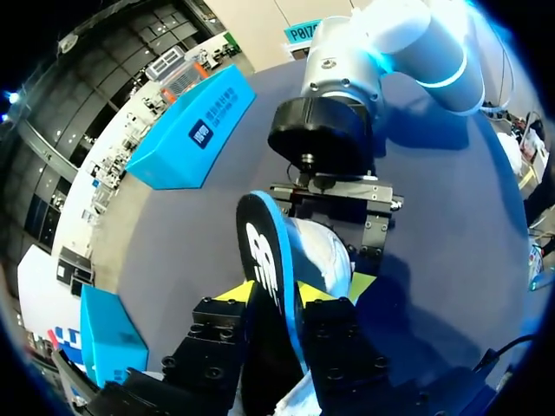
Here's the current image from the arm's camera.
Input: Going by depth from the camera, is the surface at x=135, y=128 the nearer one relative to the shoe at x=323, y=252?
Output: No.
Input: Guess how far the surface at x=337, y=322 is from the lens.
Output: ~7.0 cm.
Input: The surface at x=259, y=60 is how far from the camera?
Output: ~184.1 cm.
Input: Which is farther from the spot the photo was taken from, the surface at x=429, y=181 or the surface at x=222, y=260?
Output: The surface at x=222, y=260.
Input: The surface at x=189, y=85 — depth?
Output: ~216.3 cm.
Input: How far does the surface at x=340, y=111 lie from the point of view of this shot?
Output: ~9.7 cm.
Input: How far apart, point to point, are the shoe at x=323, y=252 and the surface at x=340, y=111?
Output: ~8.9 cm.
